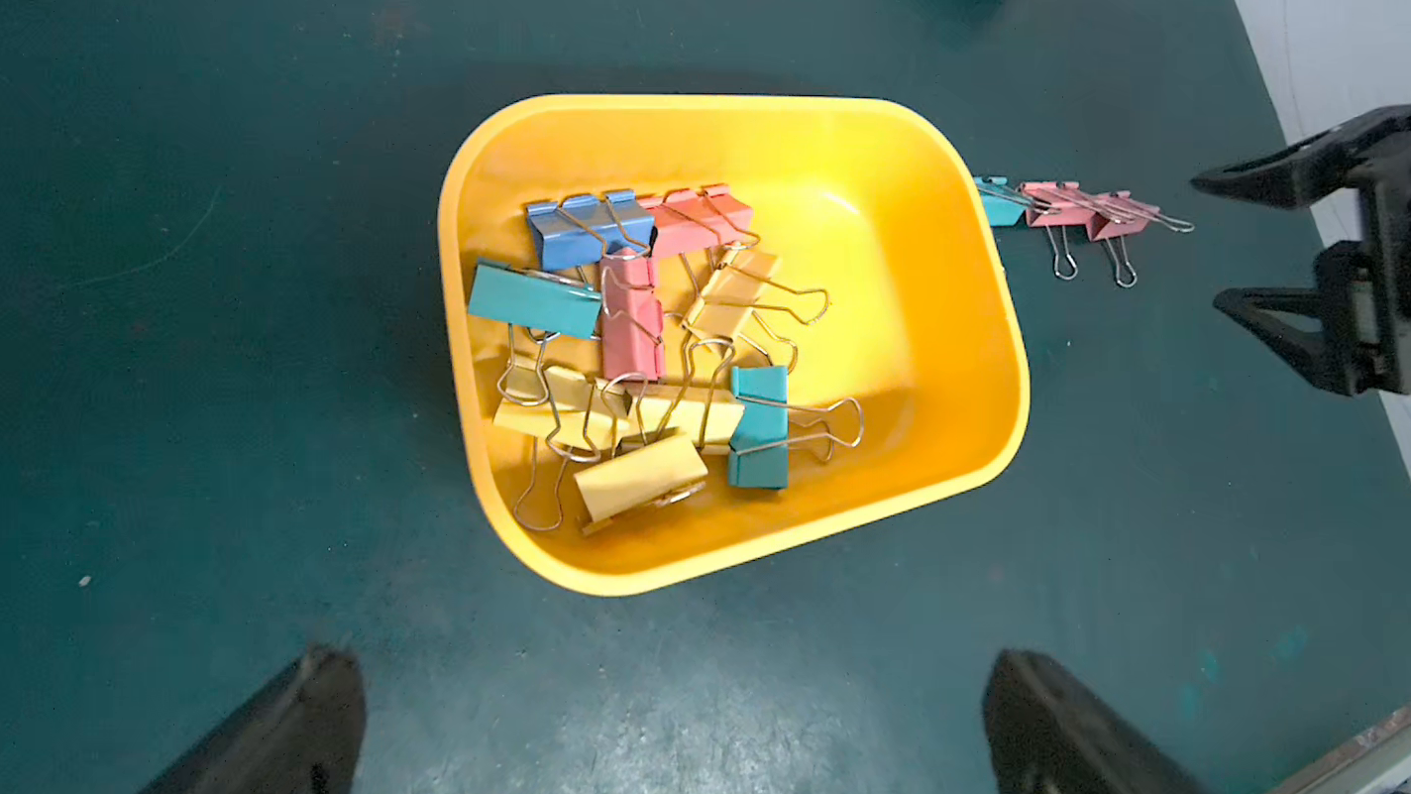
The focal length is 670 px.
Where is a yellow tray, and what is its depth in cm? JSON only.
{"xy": [854, 179], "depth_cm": 34.1}
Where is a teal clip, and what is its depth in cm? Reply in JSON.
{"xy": [761, 469], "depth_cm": 29.1}
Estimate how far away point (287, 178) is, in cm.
25.9
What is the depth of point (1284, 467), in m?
0.446
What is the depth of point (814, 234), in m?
0.344
